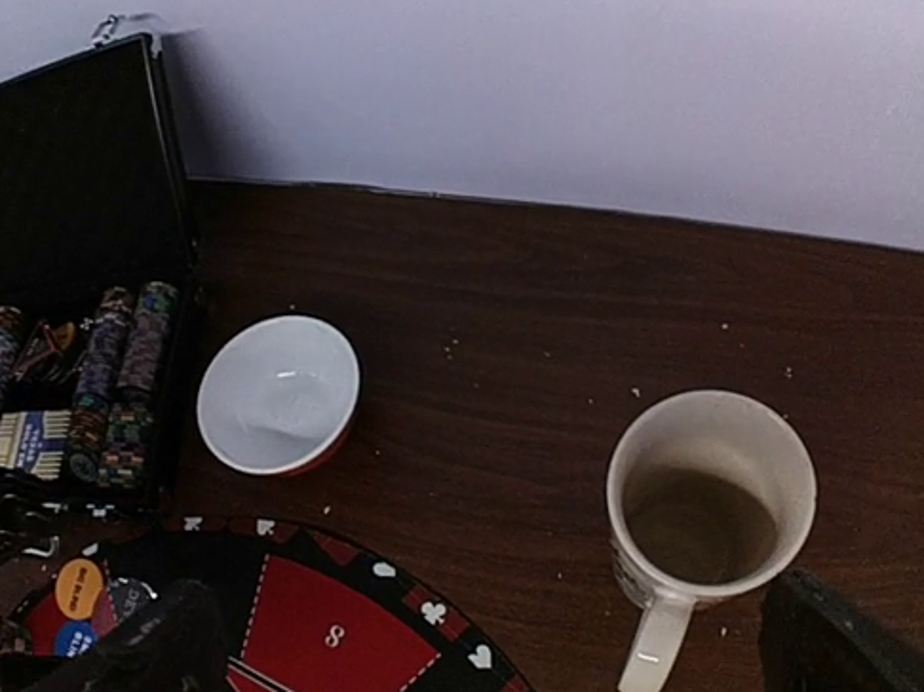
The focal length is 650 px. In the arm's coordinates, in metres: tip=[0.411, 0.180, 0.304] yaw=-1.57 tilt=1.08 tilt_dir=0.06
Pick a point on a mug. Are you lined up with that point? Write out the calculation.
Mug: pixel (645, 578)
Going straight down, the gripper lands at: (551, 685)
Error right in the picture ≈ 0.045 m
Error up in the picture ≈ 0.039 m
Picture right, in the arm's axes = (cos(yaw), sin(yaw)) = (cos(-1.57), sin(-1.57)) = (0.001, -1.000)
Picture up, in the arm's axes = (-sin(yaw), cos(yaw)) = (1.000, 0.001)
Move = error right · picture right + error up · picture up = 0.045 · (0.001, -1.000) + 0.039 · (1.000, 0.001) = (0.039, -0.045) m
New position = tip + move = (0.411, 0.180) + (0.039, -0.045) = (0.450, 0.135) m
Length of the move = √(0.039² + (-0.045)²) = 0.060 m
Lined up (within 0.02 m)? 0.060 ≥ 0.02, so no
